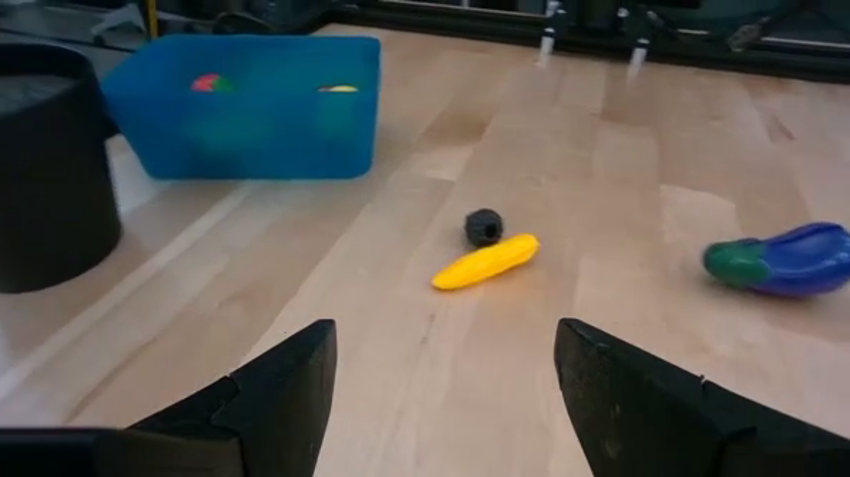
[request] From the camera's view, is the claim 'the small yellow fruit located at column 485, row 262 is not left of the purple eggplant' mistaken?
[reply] yes
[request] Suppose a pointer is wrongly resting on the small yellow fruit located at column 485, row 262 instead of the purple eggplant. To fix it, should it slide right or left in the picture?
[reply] right
